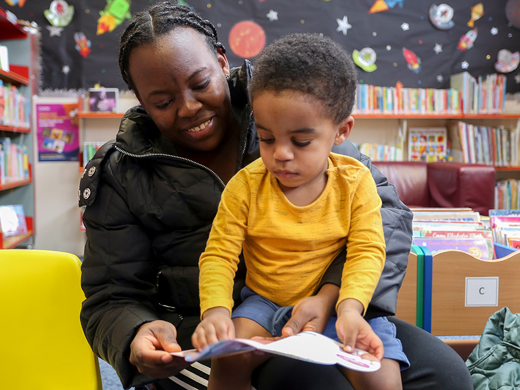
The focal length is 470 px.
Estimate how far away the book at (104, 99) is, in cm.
415.6
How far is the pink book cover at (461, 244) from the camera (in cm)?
174.1
